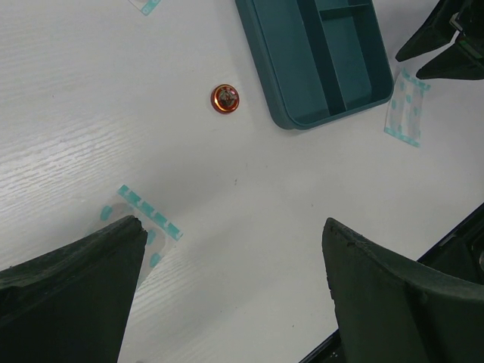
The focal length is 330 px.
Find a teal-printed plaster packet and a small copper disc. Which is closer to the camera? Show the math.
Teal-printed plaster packet: at (412, 88), depth ≈ 42.0 cm
Small copper disc: at (224, 97), depth ≈ 29.6 cm
Depths: 29.6 < 42.0
Answer: small copper disc
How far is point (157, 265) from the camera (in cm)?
27.1
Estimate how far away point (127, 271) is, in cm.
12.7
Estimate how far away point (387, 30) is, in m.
0.403
